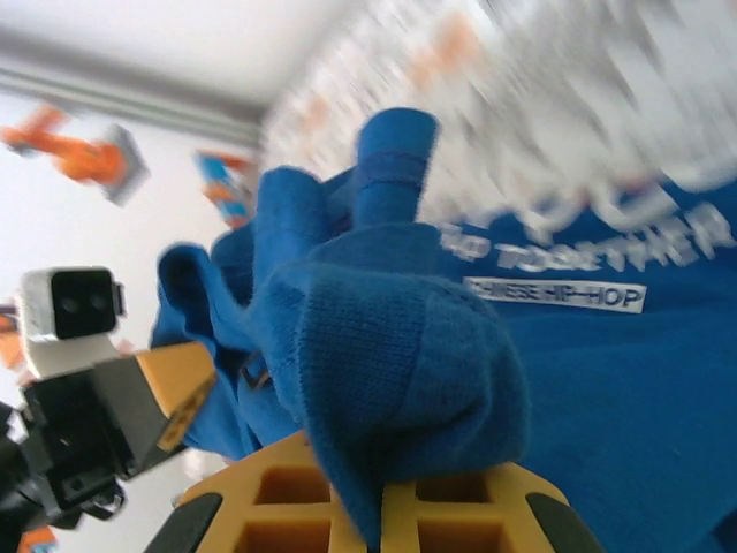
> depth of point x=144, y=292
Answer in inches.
28.6 in
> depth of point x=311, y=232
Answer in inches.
4.3 in
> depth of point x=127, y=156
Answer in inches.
28.7 in
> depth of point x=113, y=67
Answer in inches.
28.0 in
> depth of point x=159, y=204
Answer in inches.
29.5 in
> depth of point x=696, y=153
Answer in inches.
7.4 in
